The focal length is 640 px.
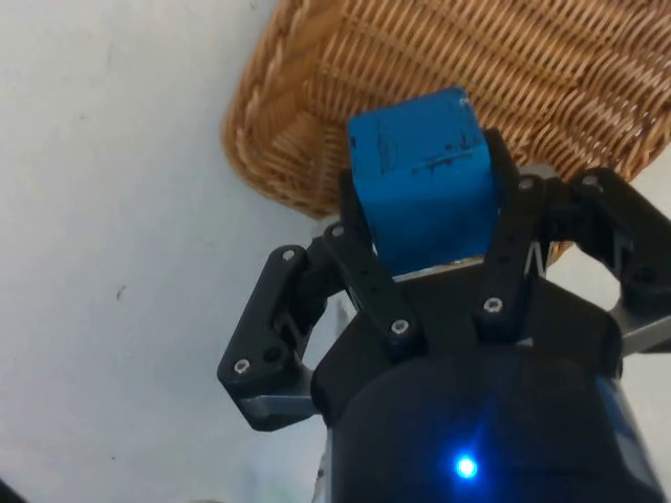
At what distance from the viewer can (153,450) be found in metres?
0.576

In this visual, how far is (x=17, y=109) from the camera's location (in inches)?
14.12

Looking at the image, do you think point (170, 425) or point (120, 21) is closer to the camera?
point (120, 21)

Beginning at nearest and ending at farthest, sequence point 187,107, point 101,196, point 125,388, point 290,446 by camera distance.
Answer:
1. point 187,107
2. point 101,196
3. point 125,388
4. point 290,446

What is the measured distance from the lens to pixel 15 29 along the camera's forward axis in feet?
1.081

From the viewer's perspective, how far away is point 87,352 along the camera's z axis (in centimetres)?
49.0

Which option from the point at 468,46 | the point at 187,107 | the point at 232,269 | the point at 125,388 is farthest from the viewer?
the point at 125,388

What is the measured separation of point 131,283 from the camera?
44.5 cm

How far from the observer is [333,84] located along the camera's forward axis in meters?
0.336

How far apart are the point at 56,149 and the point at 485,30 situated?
249 millimetres

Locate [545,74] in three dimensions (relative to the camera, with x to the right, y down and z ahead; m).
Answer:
(0.108, -0.098, 0.334)

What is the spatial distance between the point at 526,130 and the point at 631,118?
5.5cm

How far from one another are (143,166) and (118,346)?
16.6 cm

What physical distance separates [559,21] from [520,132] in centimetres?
6.1

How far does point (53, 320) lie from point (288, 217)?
19.7 centimetres

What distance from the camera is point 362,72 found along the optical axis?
0.332 metres

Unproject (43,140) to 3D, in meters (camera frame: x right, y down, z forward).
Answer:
(-0.170, -0.071, 0.371)

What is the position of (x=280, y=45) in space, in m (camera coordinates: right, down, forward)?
(-0.025, -0.093, 0.275)

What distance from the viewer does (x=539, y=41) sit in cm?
32.3

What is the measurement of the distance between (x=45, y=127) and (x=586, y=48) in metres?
0.297

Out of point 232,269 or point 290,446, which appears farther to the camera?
point 290,446

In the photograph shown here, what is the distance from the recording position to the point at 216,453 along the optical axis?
579 mm
